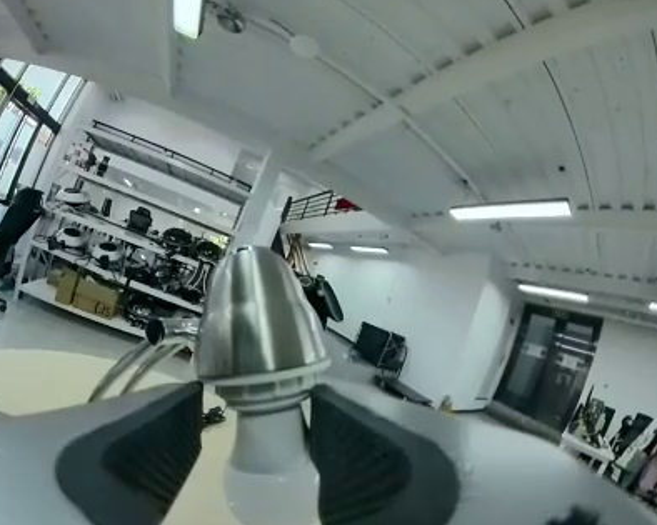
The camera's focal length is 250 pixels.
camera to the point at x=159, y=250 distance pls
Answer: Estimated at 76.4 inches.
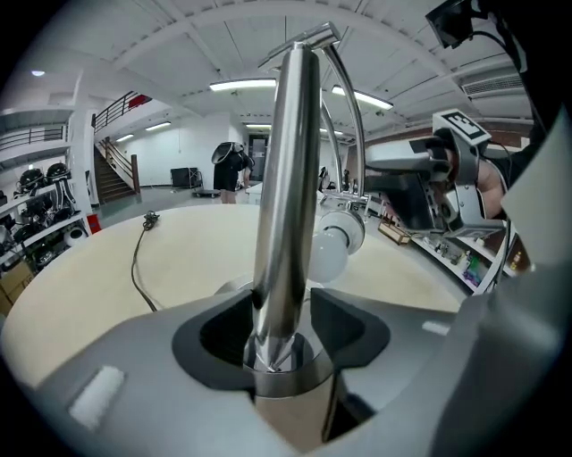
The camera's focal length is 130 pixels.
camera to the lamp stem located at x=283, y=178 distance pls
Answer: Estimated at 3.3 inches.
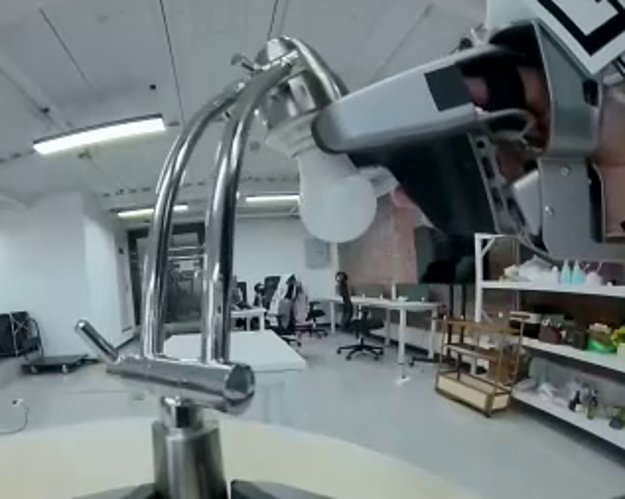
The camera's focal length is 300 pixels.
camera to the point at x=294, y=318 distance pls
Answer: Estimated at 165.6 inches.
